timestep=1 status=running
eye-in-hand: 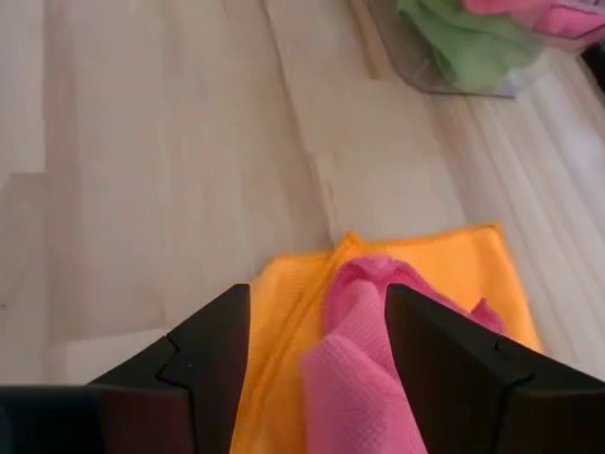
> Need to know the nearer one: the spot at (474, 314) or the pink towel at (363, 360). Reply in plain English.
Looking at the spot at (474, 314) and the pink towel at (363, 360), what sits nearer the lens is the pink towel at (363, 360).
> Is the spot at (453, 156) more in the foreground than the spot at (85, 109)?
No
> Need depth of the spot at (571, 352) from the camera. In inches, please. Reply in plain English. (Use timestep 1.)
The range from the camera to the spot at (571, 352) is 10.7 in.
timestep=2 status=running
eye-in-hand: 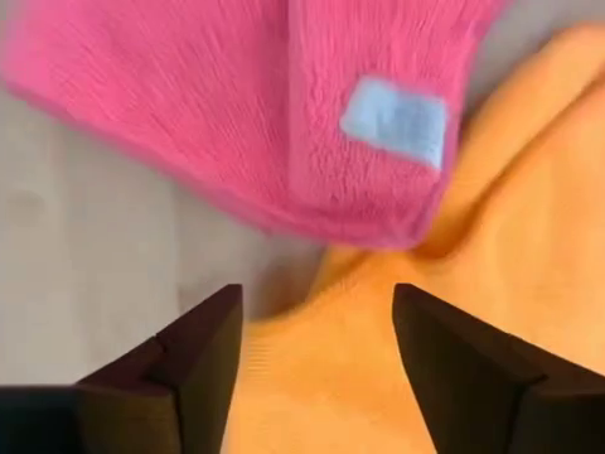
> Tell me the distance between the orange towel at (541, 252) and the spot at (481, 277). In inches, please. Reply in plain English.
The orange towel at (541, 252) and the spot at (481, 277) sit about 1.0 in from each other.
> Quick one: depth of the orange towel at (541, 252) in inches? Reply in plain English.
The orange towel at (541, 252) sits 5.9 in from the camera.
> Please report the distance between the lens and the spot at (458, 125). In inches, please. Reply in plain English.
The spot at (458, 125) sits 5.6 in from the camera.
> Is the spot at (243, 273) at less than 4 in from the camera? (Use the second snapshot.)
No
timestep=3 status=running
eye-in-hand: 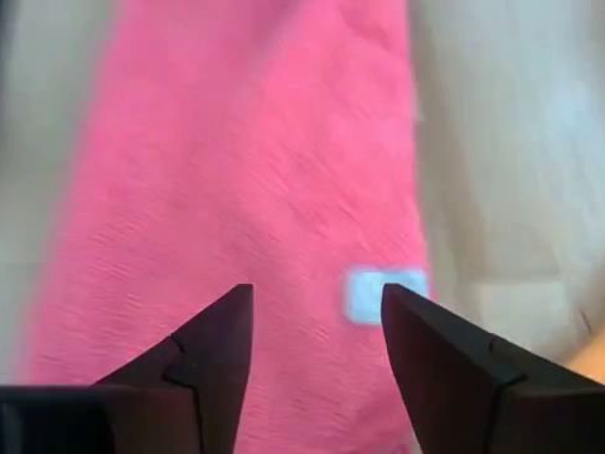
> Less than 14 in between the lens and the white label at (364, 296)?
Yes
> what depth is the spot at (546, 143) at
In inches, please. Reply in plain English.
The depth at the spot at (546, 143) is 8.0 in.
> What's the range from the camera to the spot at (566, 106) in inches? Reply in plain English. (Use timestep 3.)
As far as I can tell, the spot at (566, 106) is 8.4 in from the camera.
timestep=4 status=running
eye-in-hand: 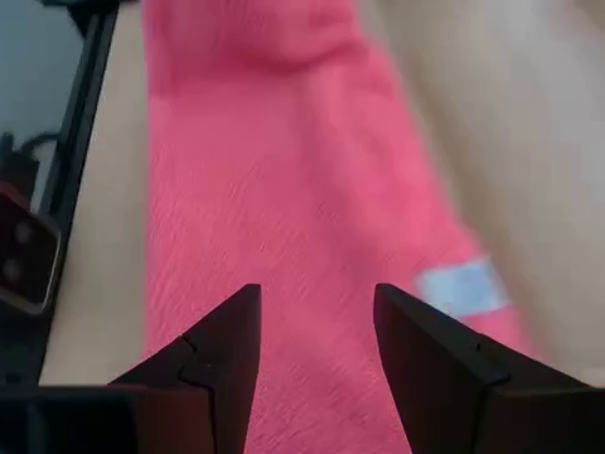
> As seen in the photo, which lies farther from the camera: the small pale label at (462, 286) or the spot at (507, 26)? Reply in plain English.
When the small pale label at (462, 286) and the spot at (507, 26) are compared by camera distance, the farther is the spot at (507, 26).
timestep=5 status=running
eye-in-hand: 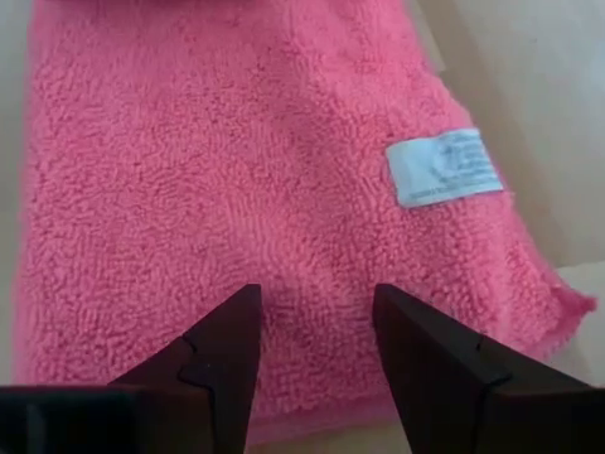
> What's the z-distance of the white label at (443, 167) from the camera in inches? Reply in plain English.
Along the camera's viewing axis, the white label at (443, 167) is 4.5 in out.
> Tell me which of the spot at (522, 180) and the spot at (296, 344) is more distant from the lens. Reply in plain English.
From the camera's viewpoint, the farther of the spot at (522, 180) and the spot at (296, 344) is the spot at (522, 180).
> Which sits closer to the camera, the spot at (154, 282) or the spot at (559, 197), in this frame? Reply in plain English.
Between the spot at (154, 282) and the spot at (559, 197), the one closer to the camera is the spot at (154, 282).
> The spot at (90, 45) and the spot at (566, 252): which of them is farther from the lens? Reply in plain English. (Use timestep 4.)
Of the spot at (90, 45) and the spot at (566, 252), the more remote from the camera is the spot at (90, 45).
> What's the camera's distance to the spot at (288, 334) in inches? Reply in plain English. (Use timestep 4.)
Along the camera's viewing axis, the spot at (288, 334) is 6.7 in out.
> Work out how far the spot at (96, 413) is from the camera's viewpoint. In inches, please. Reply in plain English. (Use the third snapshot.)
The spot at (96, 413) is at a depth of 1.4 in.
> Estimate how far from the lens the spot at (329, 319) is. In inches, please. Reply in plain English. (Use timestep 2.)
From where the picture was taken, the spot at (329, 319) is about 6.0 in away.
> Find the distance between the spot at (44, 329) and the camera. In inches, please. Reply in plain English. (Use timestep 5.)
The distance between the lens and the spot at (44, 329) is 4.2 in.
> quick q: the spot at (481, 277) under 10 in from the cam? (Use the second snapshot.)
Yes
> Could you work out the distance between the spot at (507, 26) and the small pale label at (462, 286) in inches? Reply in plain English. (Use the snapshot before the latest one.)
Between the spot at (507, 26) and the small pale label at (462, 286), the distance is 7.8 in.
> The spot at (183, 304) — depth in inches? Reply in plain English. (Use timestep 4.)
The range from the camera to the spot at (183, 304) is 7.0 in.
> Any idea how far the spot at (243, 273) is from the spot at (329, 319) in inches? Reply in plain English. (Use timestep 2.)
The distance from the spot at (243, 273) to the spot at (329, 319) is 1.6 in.
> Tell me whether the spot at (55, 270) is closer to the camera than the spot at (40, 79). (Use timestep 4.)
Yes
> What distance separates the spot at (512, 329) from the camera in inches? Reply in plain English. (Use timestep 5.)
Along the camera's viewing axis, the spot at (512, 329) is 4.2 in out.
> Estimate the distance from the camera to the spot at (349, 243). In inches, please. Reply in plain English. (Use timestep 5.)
The image puts the spot at (349, 243) at a depth of 4.4 in.
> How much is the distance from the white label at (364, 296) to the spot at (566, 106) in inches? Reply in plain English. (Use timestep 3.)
distance from the white label at (364, 296) to the spot at (566, 106) is roughly 6.0 in
